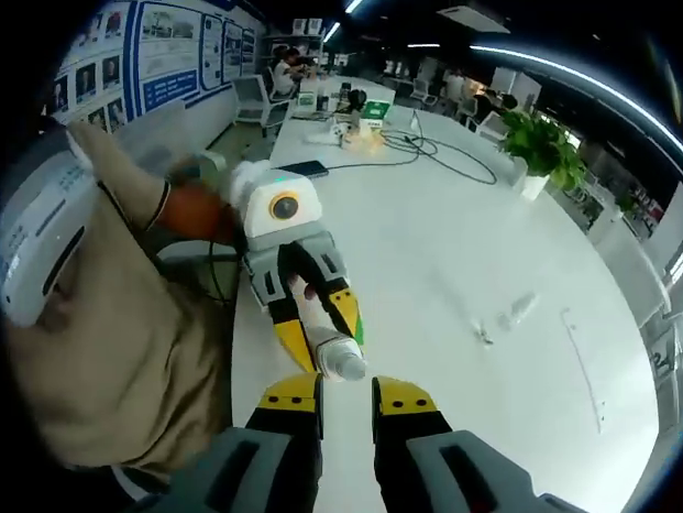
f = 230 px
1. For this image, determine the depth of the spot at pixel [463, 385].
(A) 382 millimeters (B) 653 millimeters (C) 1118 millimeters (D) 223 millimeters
(D)
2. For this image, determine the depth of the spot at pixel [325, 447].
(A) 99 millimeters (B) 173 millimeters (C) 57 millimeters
(B)
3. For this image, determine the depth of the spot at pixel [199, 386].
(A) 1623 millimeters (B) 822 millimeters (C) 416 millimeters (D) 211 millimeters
(D)
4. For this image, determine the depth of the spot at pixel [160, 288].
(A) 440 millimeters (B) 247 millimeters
(B)
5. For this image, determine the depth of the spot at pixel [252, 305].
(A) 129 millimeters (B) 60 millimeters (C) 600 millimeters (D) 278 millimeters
(D)
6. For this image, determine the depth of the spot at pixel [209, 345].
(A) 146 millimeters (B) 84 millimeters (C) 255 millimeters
(C)
